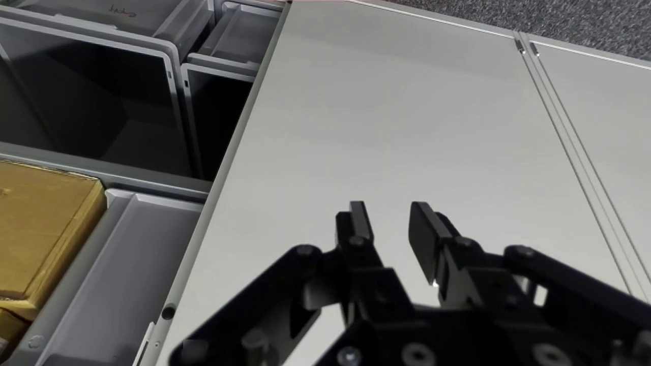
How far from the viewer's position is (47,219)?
19.94 inches

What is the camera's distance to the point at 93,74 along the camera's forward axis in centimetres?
116.7

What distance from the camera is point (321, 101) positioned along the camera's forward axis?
67.0cm

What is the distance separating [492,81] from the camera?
2.661 feet

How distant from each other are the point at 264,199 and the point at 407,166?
25.2cm

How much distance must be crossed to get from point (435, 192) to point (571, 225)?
0.228 m

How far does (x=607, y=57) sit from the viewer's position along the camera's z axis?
963mm

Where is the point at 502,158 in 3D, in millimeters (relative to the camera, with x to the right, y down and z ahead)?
(336, -45, 643)

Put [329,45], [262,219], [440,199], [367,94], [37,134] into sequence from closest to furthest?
[262,219], [440,199], [367,94], [329,45], [37,134]

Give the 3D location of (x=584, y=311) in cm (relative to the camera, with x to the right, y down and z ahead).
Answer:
(7.5, 3.7, 9.9)

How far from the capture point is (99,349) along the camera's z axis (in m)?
0.444

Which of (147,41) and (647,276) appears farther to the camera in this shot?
(147,41)

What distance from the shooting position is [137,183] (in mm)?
562

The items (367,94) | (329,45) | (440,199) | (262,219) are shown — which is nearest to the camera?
(262,219)

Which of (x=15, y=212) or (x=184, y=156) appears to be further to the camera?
(x=184, y=156)

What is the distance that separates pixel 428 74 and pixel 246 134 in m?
0.453

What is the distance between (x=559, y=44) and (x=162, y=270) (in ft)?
3.708

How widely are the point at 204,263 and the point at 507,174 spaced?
1.722 ft

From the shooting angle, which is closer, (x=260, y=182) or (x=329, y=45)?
(x=260, y=182)

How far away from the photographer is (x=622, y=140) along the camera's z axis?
744mm

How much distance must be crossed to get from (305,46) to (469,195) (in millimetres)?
481

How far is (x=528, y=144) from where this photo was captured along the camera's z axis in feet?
2.231

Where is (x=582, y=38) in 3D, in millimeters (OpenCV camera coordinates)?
(737, -406, 980)
